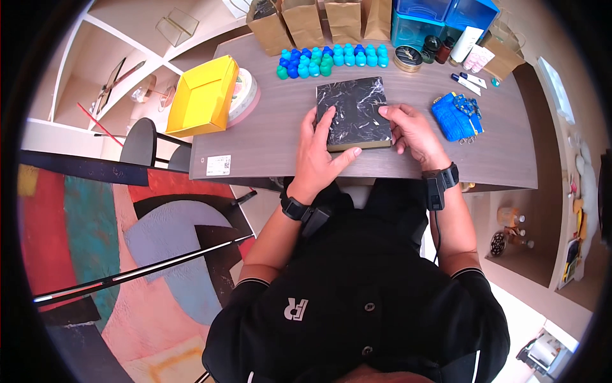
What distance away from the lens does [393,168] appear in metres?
0.377

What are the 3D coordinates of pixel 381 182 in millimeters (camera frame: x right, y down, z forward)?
(202, -52, 585)

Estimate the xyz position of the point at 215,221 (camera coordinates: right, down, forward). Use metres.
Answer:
(-0.474, 0.106, 0.843)

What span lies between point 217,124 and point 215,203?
0.670 metres

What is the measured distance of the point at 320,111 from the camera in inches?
13.69

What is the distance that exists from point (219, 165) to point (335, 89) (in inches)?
12.91

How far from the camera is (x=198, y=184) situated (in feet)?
2.881

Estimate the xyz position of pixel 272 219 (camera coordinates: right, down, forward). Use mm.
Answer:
(-88, 42, 395)

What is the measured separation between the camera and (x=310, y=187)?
0.354 m

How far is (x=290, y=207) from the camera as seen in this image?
359 mm

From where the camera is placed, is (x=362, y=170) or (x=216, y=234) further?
(x=216, y=234)

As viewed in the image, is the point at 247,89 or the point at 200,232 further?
the point at 200,232

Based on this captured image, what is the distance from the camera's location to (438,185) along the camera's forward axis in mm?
259

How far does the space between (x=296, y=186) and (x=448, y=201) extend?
276 millimetres

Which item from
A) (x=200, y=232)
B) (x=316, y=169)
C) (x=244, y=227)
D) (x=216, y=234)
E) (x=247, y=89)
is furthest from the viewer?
(x=244, y=227)

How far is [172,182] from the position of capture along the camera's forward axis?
0.676 m

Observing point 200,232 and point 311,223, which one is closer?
point 311,223

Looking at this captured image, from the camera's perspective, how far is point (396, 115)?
280mm

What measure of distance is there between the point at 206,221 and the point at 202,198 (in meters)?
0.133

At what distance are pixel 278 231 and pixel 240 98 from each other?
31.0 centimetres

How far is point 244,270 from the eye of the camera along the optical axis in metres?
0.357

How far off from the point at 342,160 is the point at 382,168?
0.320 ft

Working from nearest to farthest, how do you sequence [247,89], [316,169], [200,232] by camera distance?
[316,169]
[247,89]
[200,232]
